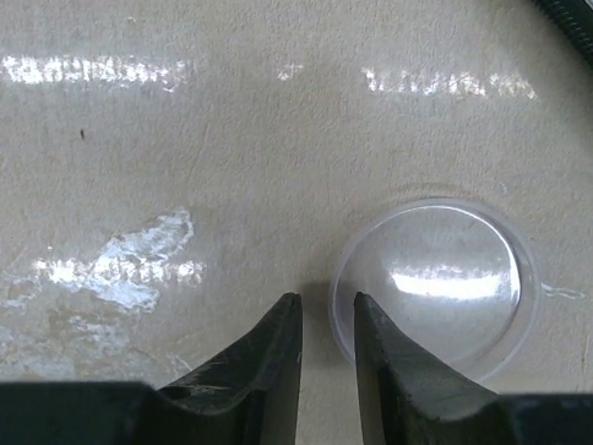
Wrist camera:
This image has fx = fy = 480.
Distance of the point at (562, 0) from the lens, in centimeters? Answer in a sentence.
Looking through the camera, the point at (562, 0) is about 11.6 centimetres away.
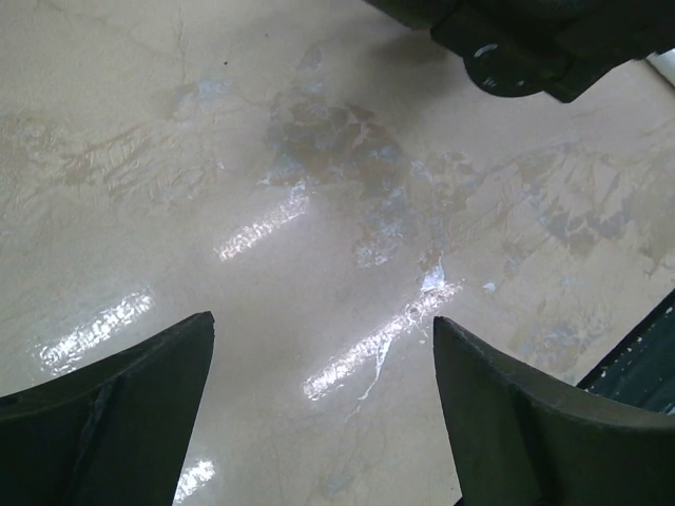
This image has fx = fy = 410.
Distance of the point at (244, 50) from the lens, in centimeters? Answer in a sentence.
Looking through the camera, the point at (244, 50) is about 29.7 centimetres away.
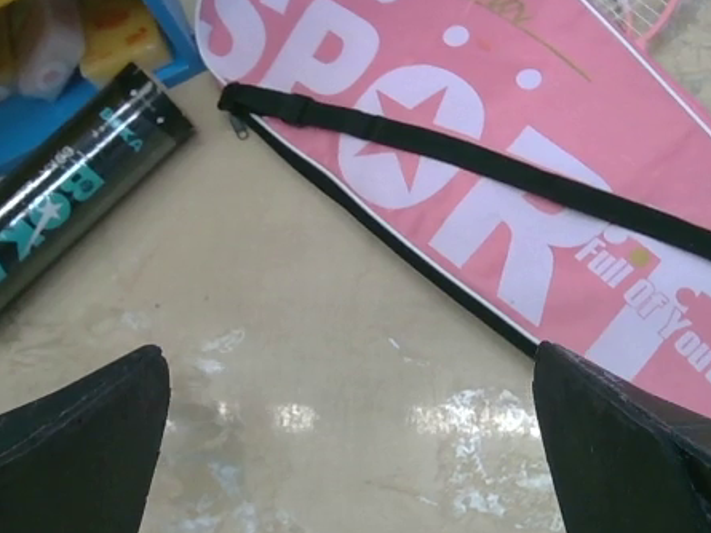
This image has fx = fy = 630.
Distance of the point at (299, 439) from the lens, in centimeters? Answer in a sentence.
Looking through the camera, the point at (299, 439) is about 39.9 centimetres away.
